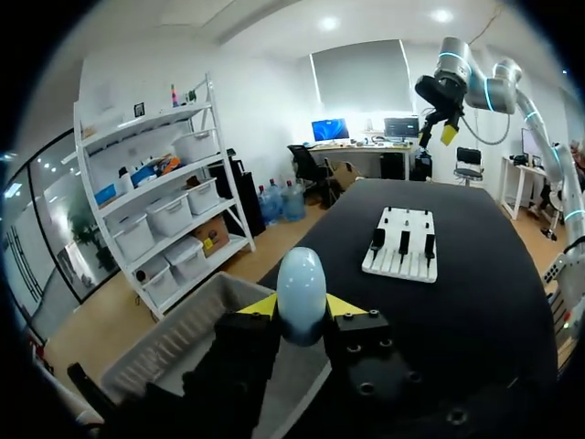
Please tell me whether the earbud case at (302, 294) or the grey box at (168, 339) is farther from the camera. The grey box.
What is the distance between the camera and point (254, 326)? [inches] Roughly 2.8 in.
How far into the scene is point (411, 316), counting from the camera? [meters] Roughly 0.246 m.
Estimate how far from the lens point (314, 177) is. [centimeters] Roughly 247.5 cm.
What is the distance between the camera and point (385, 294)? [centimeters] Roughly 30.3 cm.
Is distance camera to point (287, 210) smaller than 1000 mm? Nope.
